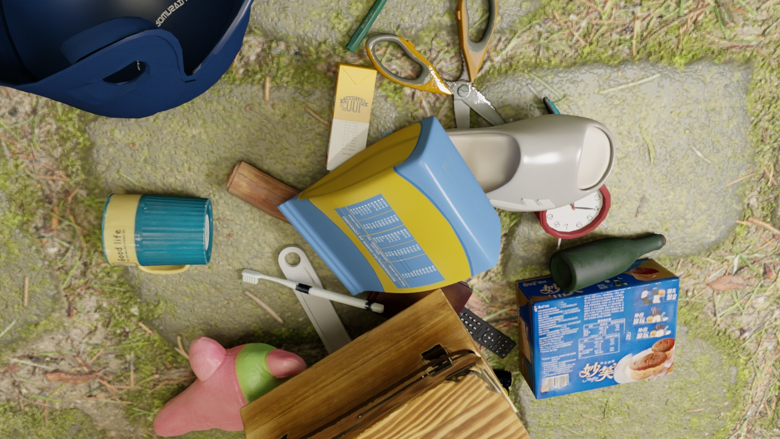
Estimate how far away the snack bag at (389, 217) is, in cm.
61.9
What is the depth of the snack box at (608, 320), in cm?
78.0
